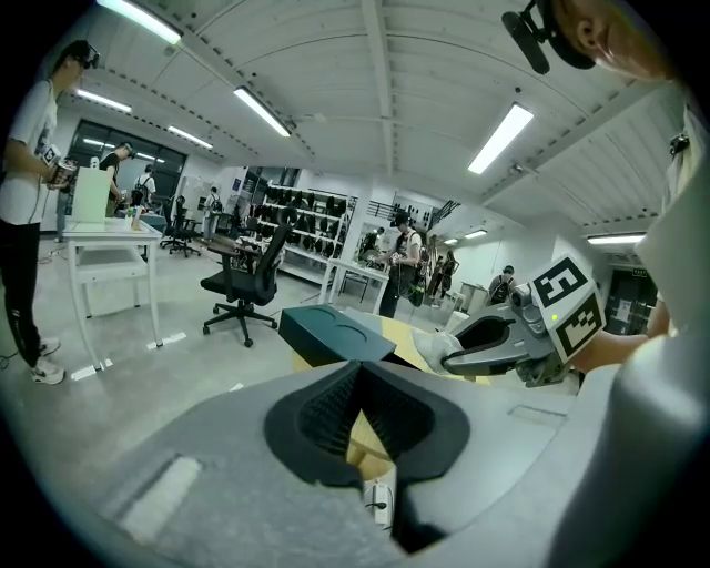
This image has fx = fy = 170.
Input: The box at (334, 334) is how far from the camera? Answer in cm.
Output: 33.5
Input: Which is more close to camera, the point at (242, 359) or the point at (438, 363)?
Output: point at (438, 363)
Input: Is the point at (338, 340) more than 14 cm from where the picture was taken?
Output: Yes.
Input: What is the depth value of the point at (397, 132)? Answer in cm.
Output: 199.5
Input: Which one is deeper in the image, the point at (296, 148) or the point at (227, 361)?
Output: point at (296, 148)
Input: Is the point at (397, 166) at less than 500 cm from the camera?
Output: Yes.
